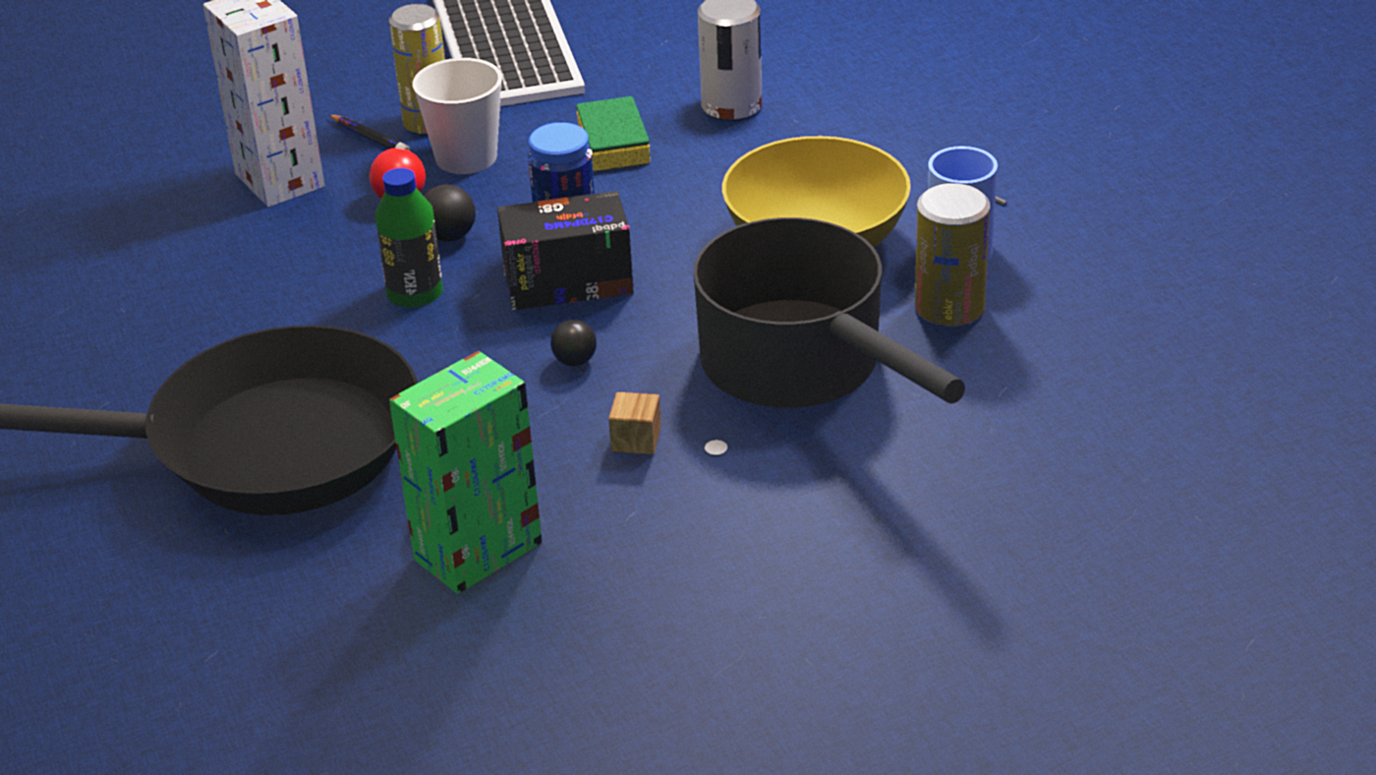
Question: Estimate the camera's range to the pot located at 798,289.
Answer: 7.0 feet

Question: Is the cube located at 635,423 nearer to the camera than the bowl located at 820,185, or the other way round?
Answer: the cube

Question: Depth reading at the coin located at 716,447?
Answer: 6.5 feet

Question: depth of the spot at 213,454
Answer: 6.5 feet

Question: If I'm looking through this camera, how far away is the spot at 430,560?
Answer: 6.1 feet

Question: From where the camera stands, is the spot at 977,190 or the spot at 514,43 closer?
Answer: the spot at 977,190

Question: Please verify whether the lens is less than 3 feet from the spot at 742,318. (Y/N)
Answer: N

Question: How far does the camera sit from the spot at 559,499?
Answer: 6.3 feet

